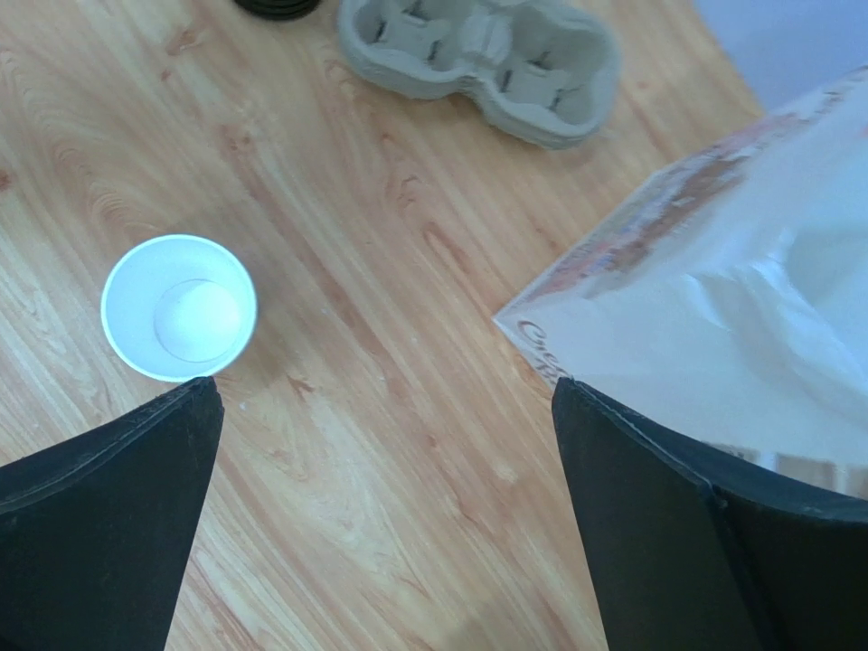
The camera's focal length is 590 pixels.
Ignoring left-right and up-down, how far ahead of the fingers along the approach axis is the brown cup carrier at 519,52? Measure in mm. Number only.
387
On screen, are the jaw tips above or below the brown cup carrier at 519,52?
below
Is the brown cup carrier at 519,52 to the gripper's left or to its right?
right
